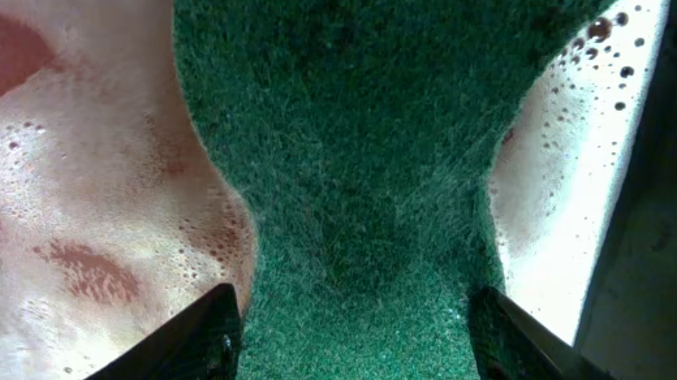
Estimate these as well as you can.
You point straight at the green sponge after moving 0.2 in right and 2.3 in up.
To be level with the green sponge, the gripper must still advance 0.3 in.
